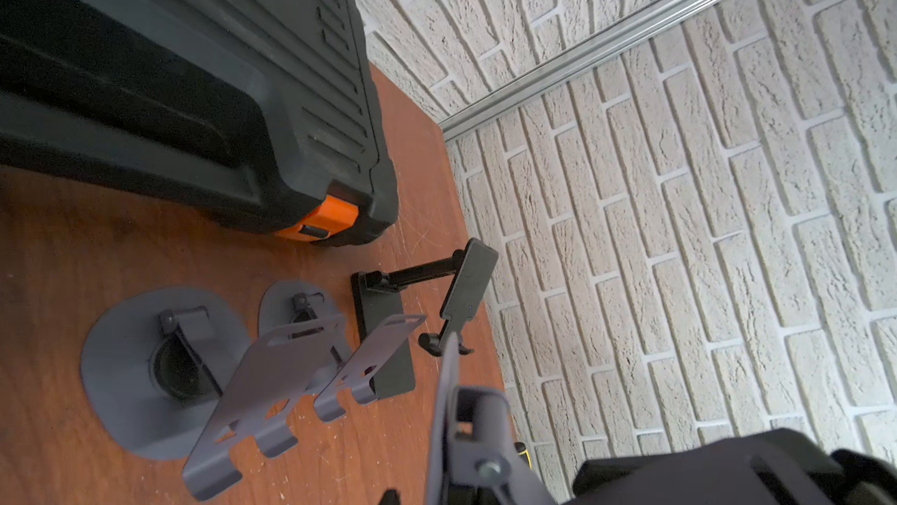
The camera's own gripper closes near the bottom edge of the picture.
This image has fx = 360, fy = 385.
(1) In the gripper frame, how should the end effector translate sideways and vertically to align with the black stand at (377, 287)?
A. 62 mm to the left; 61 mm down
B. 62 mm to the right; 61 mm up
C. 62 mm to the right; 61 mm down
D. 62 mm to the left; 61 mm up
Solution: A.
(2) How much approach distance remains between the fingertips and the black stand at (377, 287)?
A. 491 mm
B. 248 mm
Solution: B.
